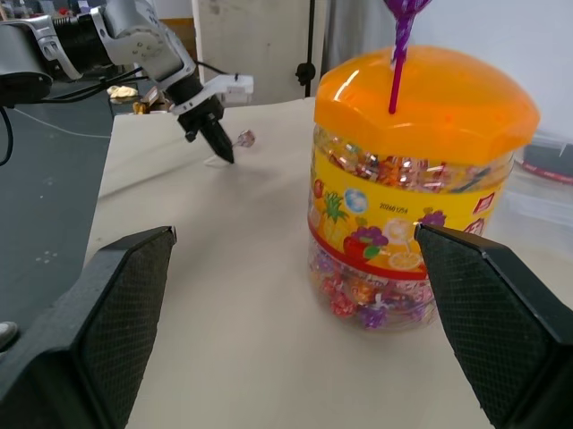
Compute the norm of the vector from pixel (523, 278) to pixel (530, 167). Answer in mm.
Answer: About 555 mm
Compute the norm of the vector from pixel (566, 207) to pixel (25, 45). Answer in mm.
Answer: About 635 mm
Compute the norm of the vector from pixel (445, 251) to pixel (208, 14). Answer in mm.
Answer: About 1176 mm
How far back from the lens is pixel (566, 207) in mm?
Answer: About 435 mm
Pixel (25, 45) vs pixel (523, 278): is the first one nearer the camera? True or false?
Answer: False
